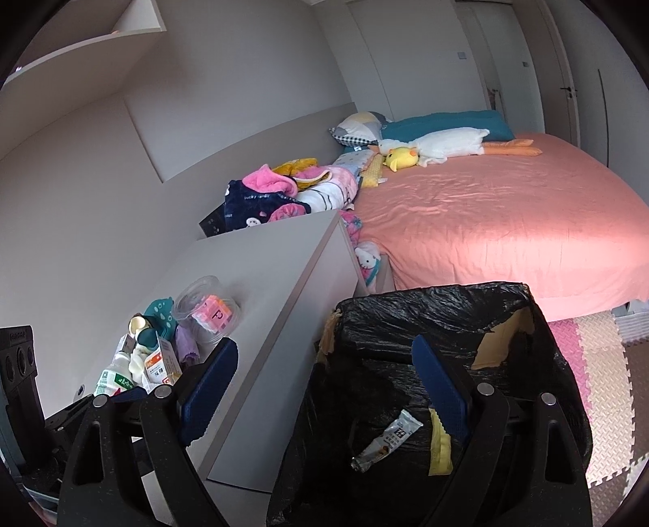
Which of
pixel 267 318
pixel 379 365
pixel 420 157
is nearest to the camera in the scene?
pixel 267 318

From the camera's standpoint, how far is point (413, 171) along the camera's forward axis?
4.162ft

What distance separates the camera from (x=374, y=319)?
0.39 metres

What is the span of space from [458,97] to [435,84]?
0.29 meters

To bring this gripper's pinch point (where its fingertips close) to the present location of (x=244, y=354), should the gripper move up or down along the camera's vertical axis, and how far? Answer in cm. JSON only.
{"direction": "down", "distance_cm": 5.8}

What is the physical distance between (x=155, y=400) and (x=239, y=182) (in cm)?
77.7

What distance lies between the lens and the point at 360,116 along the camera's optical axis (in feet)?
5.70

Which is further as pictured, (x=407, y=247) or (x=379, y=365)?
(x=407, y=247)

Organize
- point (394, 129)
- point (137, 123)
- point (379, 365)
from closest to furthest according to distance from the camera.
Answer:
point (379, 365) → point (137, 123) → point (394, 129)

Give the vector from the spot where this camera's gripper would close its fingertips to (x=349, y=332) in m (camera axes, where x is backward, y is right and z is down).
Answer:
(-0.278, 0.039, 0.063)

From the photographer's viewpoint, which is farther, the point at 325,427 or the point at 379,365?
the point at 379,365

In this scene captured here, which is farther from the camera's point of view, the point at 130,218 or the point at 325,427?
the point at 130,218

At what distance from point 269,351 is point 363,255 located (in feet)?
1.44

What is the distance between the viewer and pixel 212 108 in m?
0.73

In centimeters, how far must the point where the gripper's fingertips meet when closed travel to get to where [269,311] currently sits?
19.7

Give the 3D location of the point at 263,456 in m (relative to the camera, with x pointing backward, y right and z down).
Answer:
(-0.235, -0.074, 0.222)

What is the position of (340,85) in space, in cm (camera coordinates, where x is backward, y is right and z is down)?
(-205.4, 16.5, -194.9)

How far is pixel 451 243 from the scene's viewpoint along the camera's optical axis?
0.76 meters

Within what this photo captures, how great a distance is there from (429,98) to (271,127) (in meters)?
2.13

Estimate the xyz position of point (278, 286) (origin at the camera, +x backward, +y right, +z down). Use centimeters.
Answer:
(-35.0, -6.7, 1.9)

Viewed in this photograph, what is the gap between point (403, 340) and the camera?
0.40m

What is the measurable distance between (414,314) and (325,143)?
1.59 meters

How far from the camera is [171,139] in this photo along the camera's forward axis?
59.8 centimetres

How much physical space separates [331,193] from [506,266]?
700 mm

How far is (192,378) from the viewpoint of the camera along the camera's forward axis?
0.08 meters

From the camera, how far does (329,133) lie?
5.485 feet

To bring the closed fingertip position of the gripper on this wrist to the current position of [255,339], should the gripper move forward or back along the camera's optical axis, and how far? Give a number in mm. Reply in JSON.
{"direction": "forward", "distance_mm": 152}
